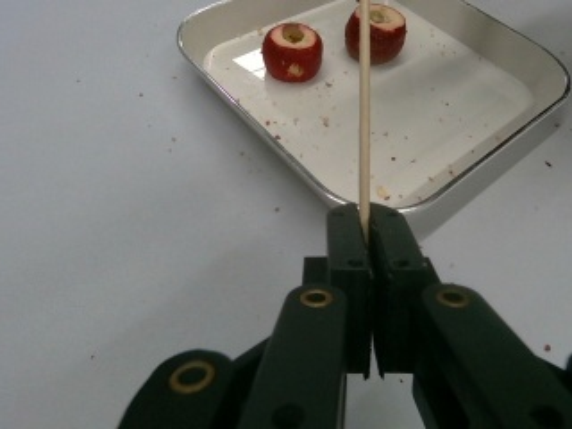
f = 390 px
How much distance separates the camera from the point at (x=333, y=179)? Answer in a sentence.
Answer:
It's about 15.8 cm away.
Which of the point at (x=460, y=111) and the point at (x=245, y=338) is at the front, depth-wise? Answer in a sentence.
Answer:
Pretty sure it's the point at (x=245, y=338).
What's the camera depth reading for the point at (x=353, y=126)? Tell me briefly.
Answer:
Maybe 17.5 cm.
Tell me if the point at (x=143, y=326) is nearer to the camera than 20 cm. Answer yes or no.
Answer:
yes
